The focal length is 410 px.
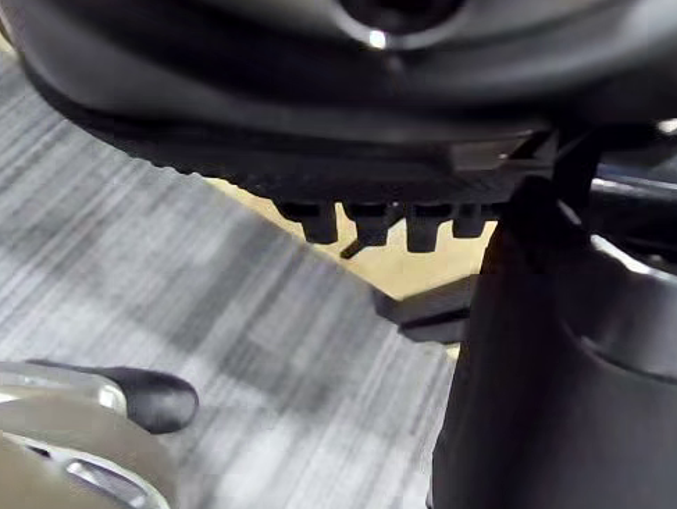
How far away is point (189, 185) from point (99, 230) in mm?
125

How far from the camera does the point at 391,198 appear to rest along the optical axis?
80mm

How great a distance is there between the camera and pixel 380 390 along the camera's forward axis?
0.655 metres

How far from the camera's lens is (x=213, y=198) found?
641 millimetres

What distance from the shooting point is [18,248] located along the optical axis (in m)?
0.565

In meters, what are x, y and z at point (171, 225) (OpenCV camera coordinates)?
(-0.227, -0.038, 0.617)

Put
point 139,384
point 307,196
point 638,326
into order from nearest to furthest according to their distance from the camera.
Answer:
point 638,326
point 307,196
point 139,384

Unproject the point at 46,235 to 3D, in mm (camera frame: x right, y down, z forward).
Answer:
(-358, -22, 576)

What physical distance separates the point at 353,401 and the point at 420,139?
0.636 m

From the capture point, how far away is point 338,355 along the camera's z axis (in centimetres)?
64.9

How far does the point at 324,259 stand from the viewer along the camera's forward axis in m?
0.669

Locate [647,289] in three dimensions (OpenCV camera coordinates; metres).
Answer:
(0.035, 0.004, 0.042)

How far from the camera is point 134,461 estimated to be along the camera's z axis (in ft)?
0.671

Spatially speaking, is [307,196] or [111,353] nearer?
[307,196]

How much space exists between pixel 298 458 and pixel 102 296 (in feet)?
1.114

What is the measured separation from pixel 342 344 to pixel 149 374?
26.1 cm

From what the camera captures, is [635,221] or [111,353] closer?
[635,221]

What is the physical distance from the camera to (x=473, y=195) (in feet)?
0.243

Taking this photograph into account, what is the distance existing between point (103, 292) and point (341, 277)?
0.315 m

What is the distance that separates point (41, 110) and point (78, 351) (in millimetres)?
316

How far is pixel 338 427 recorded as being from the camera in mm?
628

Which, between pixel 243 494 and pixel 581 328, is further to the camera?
pixel 243 494

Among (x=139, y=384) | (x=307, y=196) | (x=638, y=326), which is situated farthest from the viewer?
(x=139, y=384)
